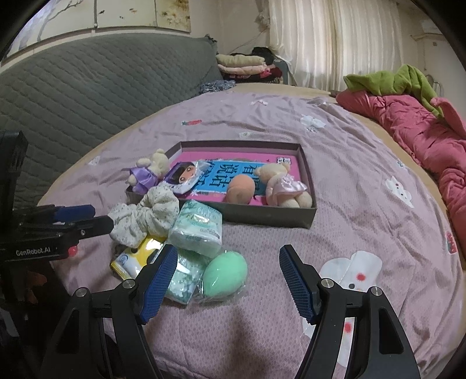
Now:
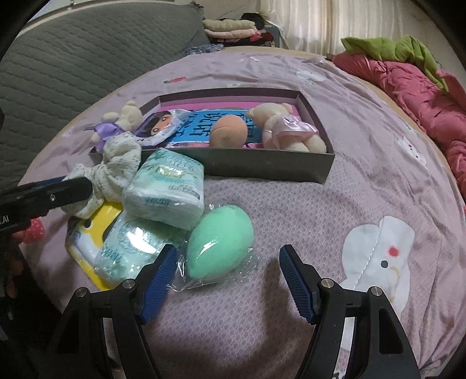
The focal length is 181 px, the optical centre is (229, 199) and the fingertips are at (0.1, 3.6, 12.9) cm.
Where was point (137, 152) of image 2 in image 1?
[177, 204]
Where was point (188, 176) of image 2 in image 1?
[212, 223]
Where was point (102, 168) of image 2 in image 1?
[147, 211]
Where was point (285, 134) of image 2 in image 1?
[281, 193]
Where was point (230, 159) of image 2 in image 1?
[241, 211]
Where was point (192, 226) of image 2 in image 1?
[212, 256]
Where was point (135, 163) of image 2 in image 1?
[176, 212]
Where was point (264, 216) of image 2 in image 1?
[264, 251]
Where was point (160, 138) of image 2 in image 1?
[186, 187]
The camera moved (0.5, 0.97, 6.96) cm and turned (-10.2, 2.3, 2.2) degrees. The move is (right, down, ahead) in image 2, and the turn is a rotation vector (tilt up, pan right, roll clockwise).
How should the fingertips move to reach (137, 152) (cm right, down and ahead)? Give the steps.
Match in image 1: (177, 204)
Lens distortion: too large to triangulate
Depth ≈ 12.9 cm
Right of the camera ≈ -7.5 cm
Down from the camera ≈ -3.9 cm
Offset = (right, down, depth) - fingertips = (-7.5, -3.9, 12.9) - (0.1, 3.6, 12.9) = (-7.6, -7.5, 0.0) cm
If I closed now, would that point be between the fingertips? no
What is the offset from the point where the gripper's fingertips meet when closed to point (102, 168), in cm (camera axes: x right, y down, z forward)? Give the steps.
Match in image 1: (147, 211)
Lens distortion: too large to triangulate
Depth ≈ 12.1 cm
Right of the camera ≈ -10.6 cm
Down from the camera ≈ -2.6 cm
Offset = (right, down, depth) - fingertips = (-10.6, -2.6, 12.1) - (0.1, 3.6, 12.9) = (-10.7, -6.2, -0.8) cm
If I closed now, would that point be between the fingertips? no
